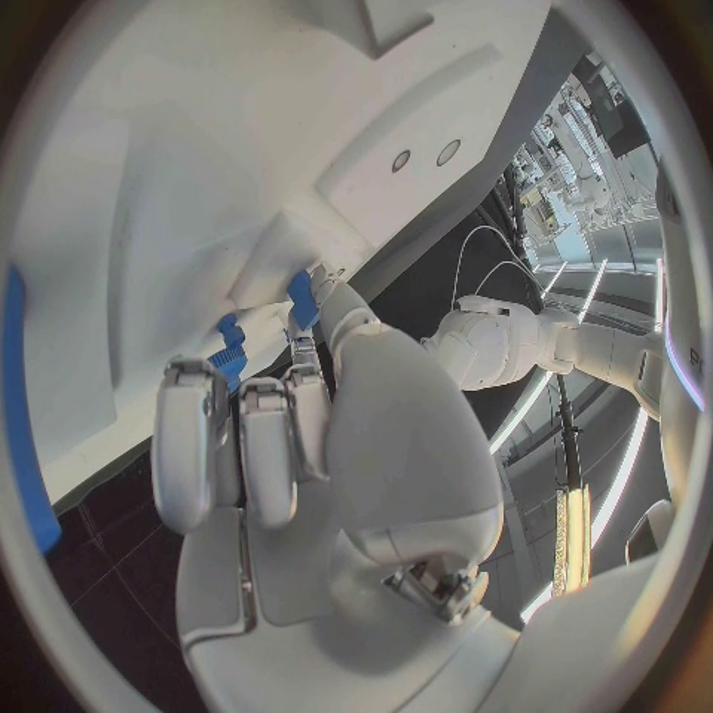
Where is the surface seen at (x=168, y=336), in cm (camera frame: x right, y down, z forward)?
(-9.4, -0.8, 7.9)

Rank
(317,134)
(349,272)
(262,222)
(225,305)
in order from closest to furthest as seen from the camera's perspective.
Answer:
(317,134)
(262,222)
(225,305)
(349,272)

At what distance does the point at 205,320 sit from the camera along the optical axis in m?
0.098

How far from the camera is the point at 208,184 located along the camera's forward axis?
4.4cm

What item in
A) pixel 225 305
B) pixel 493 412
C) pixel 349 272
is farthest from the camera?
pixel 493 412

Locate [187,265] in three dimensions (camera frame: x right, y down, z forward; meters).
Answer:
(-0.063, -0.028, 0.061)

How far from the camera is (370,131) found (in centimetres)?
6.5

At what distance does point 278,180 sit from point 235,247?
30 mm

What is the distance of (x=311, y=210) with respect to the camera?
9.0 cm

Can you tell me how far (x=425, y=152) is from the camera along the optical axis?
9.1 centimetres

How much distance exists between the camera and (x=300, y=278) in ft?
0.401

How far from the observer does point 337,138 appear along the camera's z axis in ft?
0.205

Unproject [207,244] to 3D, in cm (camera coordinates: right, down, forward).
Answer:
(-5.5, -3.4, 6.2)

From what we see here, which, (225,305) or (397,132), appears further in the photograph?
(225,305)

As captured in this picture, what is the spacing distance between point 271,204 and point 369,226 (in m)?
0.083

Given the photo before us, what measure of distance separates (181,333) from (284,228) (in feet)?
0.237

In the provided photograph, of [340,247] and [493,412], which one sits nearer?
[340,247]

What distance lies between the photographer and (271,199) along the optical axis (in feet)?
0.225

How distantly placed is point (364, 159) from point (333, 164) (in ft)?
0.046

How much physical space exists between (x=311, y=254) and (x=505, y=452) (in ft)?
11.885

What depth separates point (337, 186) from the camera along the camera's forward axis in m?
0.079

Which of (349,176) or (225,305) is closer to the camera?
(349,176)
